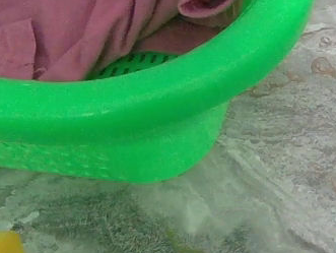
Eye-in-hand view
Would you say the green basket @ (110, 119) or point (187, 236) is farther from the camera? Point (187, 236), by depth.
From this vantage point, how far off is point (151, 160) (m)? Roughly 0.152 m.
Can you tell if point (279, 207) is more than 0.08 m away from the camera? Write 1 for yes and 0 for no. 1
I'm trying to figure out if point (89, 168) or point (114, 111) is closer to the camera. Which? It's point (114, 111).
